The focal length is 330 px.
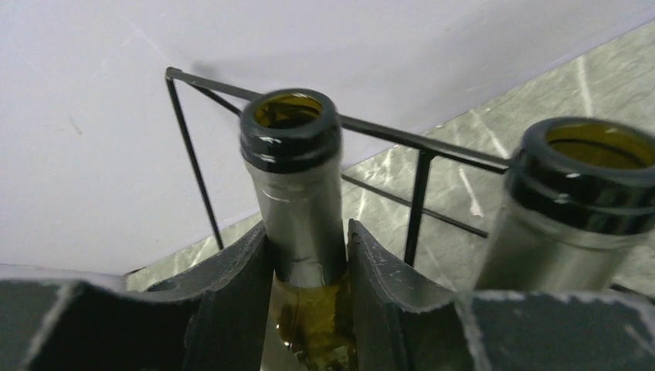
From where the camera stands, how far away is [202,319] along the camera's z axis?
6.8 centimetres

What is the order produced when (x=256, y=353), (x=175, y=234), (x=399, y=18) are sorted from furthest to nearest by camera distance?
(x=175, y=234), (x=399, y=18), (x=256, y=353)

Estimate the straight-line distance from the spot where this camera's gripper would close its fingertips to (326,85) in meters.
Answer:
0.143

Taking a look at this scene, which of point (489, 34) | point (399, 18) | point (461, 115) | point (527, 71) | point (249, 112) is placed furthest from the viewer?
point (461, 115)

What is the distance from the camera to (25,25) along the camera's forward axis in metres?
0.171

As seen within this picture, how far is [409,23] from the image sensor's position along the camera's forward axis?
22.0cm

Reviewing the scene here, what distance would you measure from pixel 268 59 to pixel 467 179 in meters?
0.200

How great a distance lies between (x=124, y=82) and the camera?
0.215 metres

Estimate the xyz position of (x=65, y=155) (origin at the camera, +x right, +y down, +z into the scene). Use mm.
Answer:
(-209, -26, 265)

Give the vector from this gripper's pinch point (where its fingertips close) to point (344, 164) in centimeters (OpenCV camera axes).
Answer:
(2.5, -4.2, 20.9)

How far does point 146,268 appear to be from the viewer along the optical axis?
1.633 ft

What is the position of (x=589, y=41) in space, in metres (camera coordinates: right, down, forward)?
(0.215, -0.119, 0.269)

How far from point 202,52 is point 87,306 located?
201 millimetres

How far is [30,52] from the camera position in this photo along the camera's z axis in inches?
7.24

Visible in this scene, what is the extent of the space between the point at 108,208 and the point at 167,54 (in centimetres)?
22.2

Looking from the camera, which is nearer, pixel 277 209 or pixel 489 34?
pixel 277 209

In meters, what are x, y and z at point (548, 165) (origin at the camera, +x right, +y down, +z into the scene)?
(0.044, -0.004, 0.065)

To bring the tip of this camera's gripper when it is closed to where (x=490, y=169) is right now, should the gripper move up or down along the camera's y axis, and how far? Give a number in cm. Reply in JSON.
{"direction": "up", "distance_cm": 2.3}

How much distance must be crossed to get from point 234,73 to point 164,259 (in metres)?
0.359

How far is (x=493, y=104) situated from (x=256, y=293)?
28.2 cm

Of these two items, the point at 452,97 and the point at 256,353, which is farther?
the point at 452,97

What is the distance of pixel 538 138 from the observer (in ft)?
0.233

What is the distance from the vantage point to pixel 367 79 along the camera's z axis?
25.8 centimetres

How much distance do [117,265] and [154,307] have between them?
539mm

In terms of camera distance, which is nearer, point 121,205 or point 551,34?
point 551,34

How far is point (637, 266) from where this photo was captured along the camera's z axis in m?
0.230

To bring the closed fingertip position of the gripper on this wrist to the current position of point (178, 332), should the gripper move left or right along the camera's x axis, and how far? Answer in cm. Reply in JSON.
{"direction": "left", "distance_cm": 2.0}
